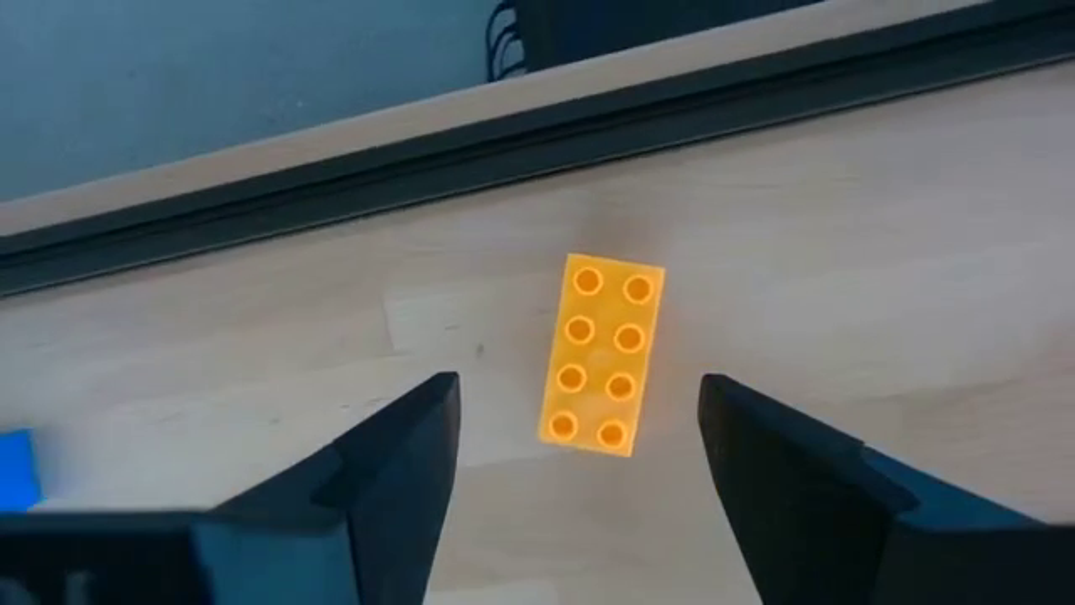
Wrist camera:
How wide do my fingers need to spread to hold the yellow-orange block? 0.032 metres
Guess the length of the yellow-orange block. 0.064 metres
